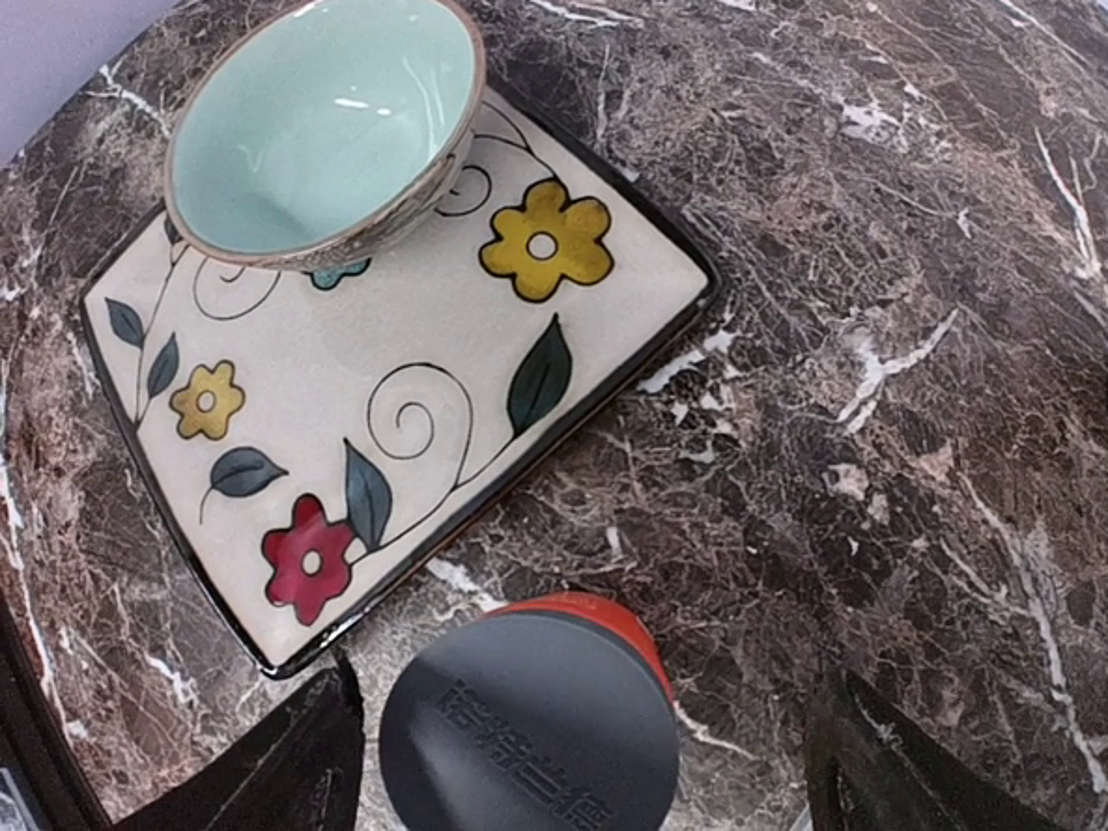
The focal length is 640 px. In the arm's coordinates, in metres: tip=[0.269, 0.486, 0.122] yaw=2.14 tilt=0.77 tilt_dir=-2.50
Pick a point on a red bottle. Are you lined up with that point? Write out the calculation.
Red bottle: pixel (527, 729)
Where the gripper would land if it went straight down: (583, 709)
Offset right in the picture ≈ -0.009 m
Offset up in the picture ≈ -0.004 m
Picture right, in the arm's axes = (cos(yaw), sin(yaw)) = (cos(2.14), sin(2.14)) = (-0.539, 0.842)
Picture up, in the arm's axes = (-sin(yaw), cos(yaw)) = (-0.842, -0.539)
Move = offset right × picture right + offset up × picture up = -0.009 × (-0.539, 0.842) + (-0.004) × (-0.842, -0.539) = (0.008, -0.005) m
Target = tip + move = (0.269, 0.486) + (0.008, -0.005) = (0.277, 0.481) m
Distance to move = √(0.008² + (-0.005)²) = 0.009 m
Lined up (within 0.02 m)? 0.009 < 0.02, so yes
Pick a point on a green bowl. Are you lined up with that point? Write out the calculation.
Green bowl: pixel (316, 124)
Where the gripper would land if it went straight down: (583, 709)
Offset right in the picture ≈ -0.107 m
Offset up in the picture ≈ 0.185 m
Picture right, in the arm's axes = (cos(yaw), sin(yaw)) = (cos(2.14), sin(2.14)) = (-0.539, 0.842)
Picture up, in the arm's axes = (-sin(yaw), cos(yaw)) = (-0.842, -0.539)
Move = offset right × picture right + offset up × picture up = -0.107 × (-0.539, 0.842) + 0.185 × (-0.842, -0.539) = (-0.098, -0.190) m
Target = tip + move = (0.269, 0.486) + (-0.098, -0.190) = (0.171, 0.296) m
Distance to move = √((-0.098)² + (-0.190)²) = 0.214 m
Lined up (within 0.02 m)? 0.214 ≥ 0.02, so no
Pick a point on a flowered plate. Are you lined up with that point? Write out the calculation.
Flowered plate: pixel (468, 366)
Where the gripper would land if it went straight down: (583, 709)
Offset right in the picture ≈ -0.046 m
Offset up in the picture ≈ 0.095 m
Picture right, in the arm's axes = (cos(yaw), sin(yaw)) = (cos(2.14), sin(2.14)) = (-0.539, 0.842)
Picture up, in the arm's axes = (-sin(yaw), cos(yaw)) = (-0.842, -0.539)
Move = offset right × picture right + offset up × picture up = -0.046 × (-0.539, 0.842) + 0.095 × (-0.842, -0.539) = (-0.055, -0.090) m
Target = tip + move = (0.269, 0.486) + (-0.055, -0.090) = (0.214, 0.396) m
Distance to move = √((-0.055)² + (-0.090)²) = 0.105 m
Lined up (within 0.02 m)? 0.105 ≥ 0.02, so no
